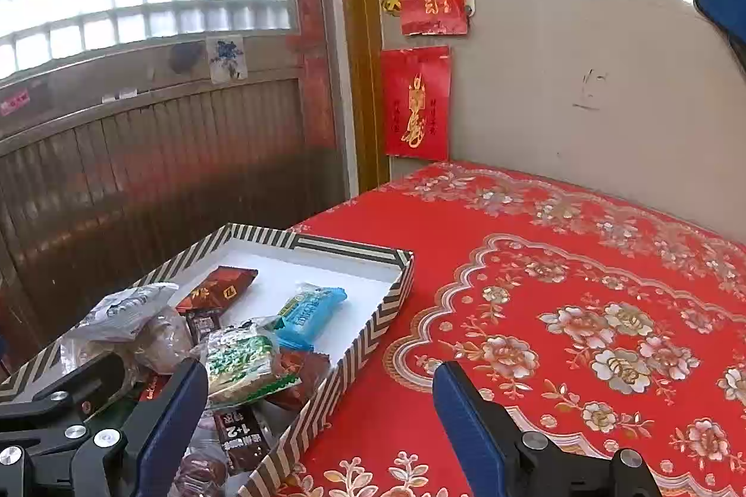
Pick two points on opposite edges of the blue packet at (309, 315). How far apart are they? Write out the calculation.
True size ≈ 3.5 cm
Edges: (287, 301), (324, 325)
Apparent size = √((324 − 287)² + (325 − 301)²) = 44 px
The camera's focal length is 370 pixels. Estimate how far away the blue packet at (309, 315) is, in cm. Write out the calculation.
Depth = focal length × true size / apparent size = 370 × 3.5 / 44 = 29.4 cm
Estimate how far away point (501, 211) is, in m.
0.476
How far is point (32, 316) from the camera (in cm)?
42.9
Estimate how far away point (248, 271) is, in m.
0.350
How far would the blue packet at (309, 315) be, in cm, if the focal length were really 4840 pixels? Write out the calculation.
Depth = focal length × true size / apparent size = 4840 × 3.5 / 44 = 385.0 cm
